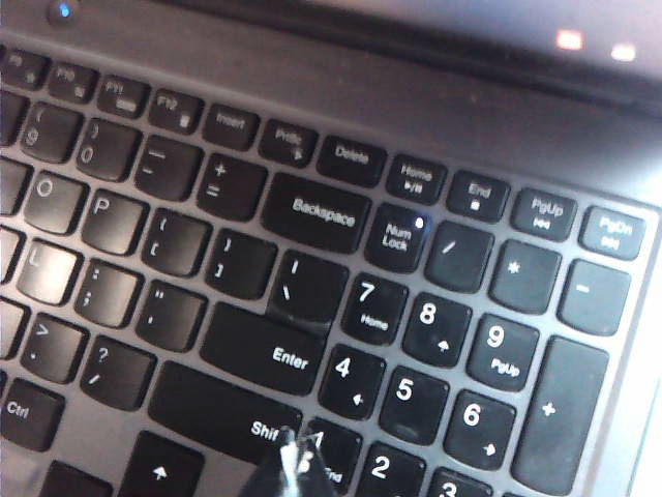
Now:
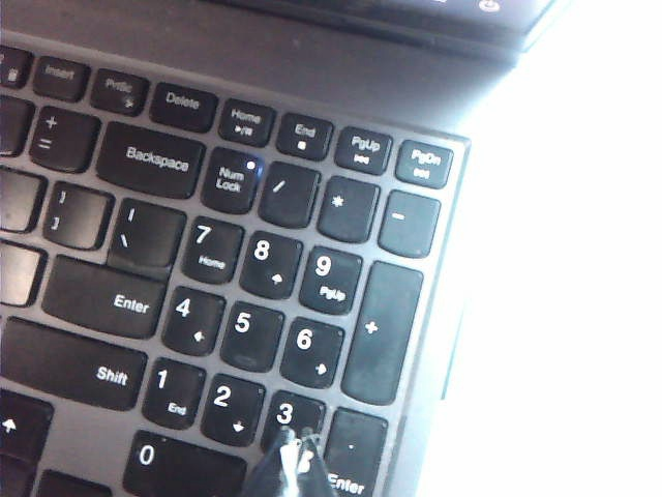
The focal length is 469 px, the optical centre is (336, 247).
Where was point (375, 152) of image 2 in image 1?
[558, 217]
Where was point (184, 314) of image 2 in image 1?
[343, 374]
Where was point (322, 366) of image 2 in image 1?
[491, 446]
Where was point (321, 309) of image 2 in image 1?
[491, 383]
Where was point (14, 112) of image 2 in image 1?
[184, 157]
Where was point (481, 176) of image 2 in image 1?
out of view
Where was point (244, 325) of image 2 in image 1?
[406, 392]
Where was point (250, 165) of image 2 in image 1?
[419, 223]
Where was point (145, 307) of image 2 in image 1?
[303, 362]
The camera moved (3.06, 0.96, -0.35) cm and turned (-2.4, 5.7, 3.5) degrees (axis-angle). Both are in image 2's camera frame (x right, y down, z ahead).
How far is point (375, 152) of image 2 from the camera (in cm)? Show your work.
Same point in image 1: (558, 217)
Lens distortion: small
Corrected for the turn = (558, 217) rotated by (2.4, -5.7, -3.5) degrees = (501, 187)
Disparity in x = 501 - 375 = 126 px
Pixels from centre = 501 - 336 = 165 px
Depth = (focal length * move right - pixels from centre * move ahead) / disparity = (469 * 3.06 - 165 * (-0.35)) / 126 = (1435.14 - (-57.75)) / 126 = 1492.89 / 126 = 11.8 cm
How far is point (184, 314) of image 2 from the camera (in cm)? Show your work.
Same point in image 1: (343, 374)
Lens distortion: small
Corrected for the turn = (343, 374) rotated by (2.4, -5.7, -3.5) degrees = (304, 354)
Disparity in x = 304 - 184 = 120 px
Pixels from centre = 304 - 336 = -32 px
Depth = (focal length * move right - pixels from centre * move ahead) / disparity = (469 * 3.06 - (-32) * (-0.35)) / 120 = (1435.14 - 11.2) / 120 = 1423.94 / 120 = 11.9 cm
